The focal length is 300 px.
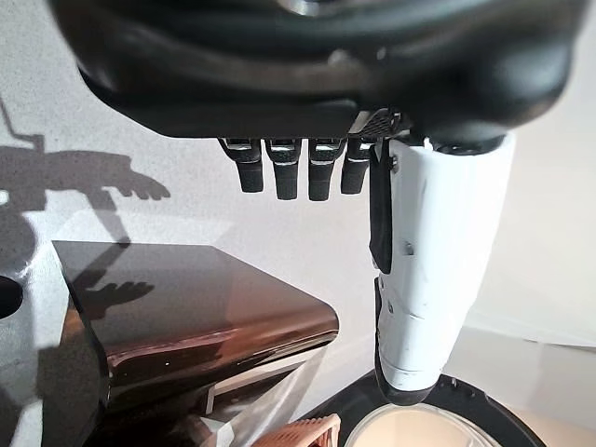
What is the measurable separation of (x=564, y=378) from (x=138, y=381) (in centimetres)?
139.6

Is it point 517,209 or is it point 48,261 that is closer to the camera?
point 48,261

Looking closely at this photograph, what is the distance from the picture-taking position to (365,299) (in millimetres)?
1004

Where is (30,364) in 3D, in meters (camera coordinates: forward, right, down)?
(0.417, -0.385, 0.202)

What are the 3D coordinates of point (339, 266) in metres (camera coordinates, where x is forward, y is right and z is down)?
(0.894, 0.103, 0.140)

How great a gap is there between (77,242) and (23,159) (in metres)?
0.130

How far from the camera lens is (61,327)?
442 millimetres

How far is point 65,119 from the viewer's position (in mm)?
432

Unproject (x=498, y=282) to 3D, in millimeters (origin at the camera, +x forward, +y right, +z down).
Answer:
(1393, 903, 291)

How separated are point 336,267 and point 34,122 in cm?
71.8

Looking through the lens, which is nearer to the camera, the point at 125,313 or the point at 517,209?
the point at 125,313

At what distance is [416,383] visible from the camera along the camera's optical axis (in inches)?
3.62

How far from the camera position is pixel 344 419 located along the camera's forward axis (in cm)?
50.4

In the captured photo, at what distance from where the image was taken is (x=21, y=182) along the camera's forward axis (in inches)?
15.91

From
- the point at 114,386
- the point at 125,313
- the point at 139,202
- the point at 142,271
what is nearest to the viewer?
the point at 114,386

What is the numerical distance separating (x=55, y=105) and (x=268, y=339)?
441 mm

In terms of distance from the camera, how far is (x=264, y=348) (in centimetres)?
29.5

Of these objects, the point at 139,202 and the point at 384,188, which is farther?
the point at 139,202

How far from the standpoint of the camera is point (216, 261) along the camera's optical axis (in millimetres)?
497

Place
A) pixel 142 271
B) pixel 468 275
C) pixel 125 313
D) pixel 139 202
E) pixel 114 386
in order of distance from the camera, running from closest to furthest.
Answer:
pixel 468 275, pixel 114 386, pixel 125 313, pixel 142 271, pixel 139 202

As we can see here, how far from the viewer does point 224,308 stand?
0.318 meters

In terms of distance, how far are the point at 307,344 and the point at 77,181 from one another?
0.409 m

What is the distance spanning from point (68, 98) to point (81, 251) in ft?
0.733
